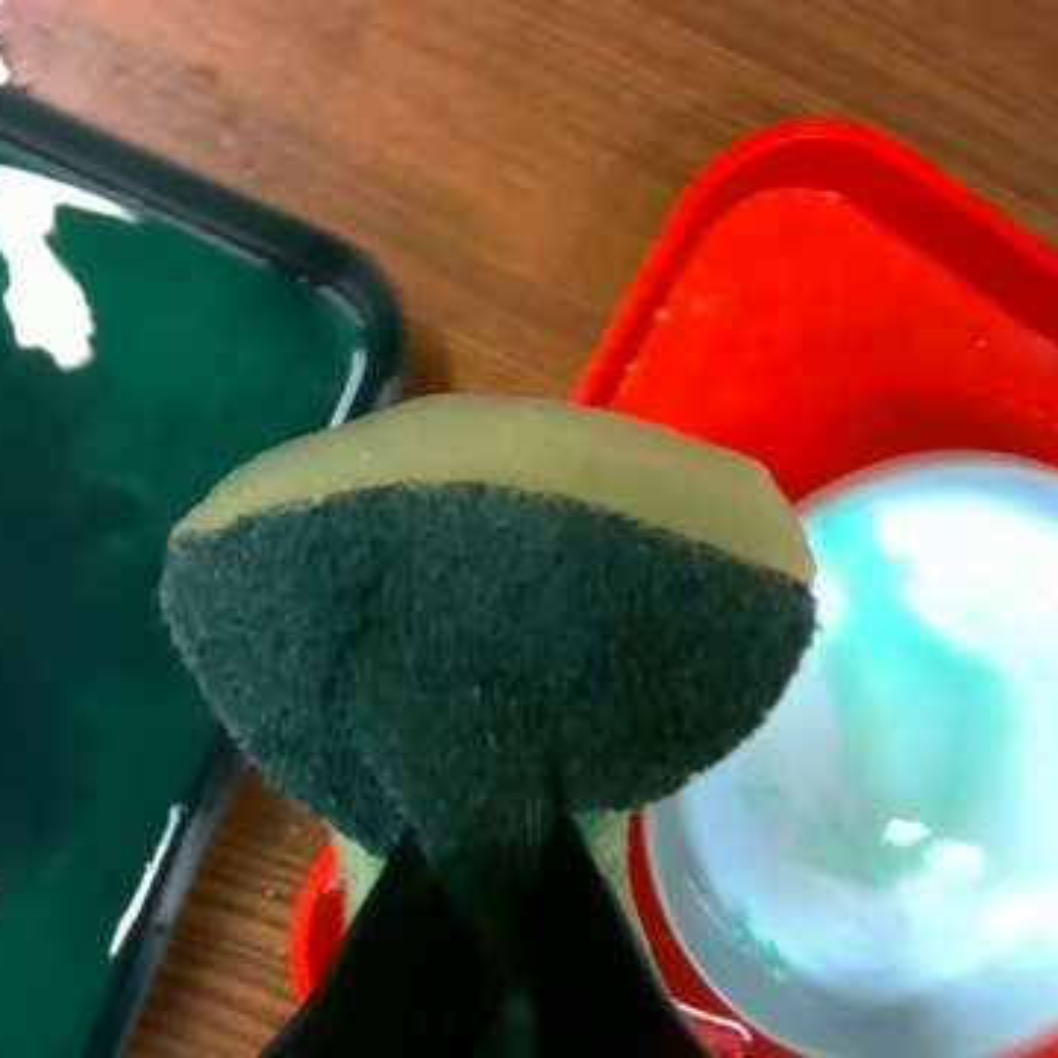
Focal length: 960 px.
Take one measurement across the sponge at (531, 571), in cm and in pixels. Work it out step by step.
Real size ~ 5.2 cm
Endpoints: (272, 781), (693, 441)
Size in pixels = sqrt((693 - 272)**2 + (781 - 441)**2) = 541 px
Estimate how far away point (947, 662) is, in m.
0.294
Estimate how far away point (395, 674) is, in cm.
8.4
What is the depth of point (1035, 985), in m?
0.306
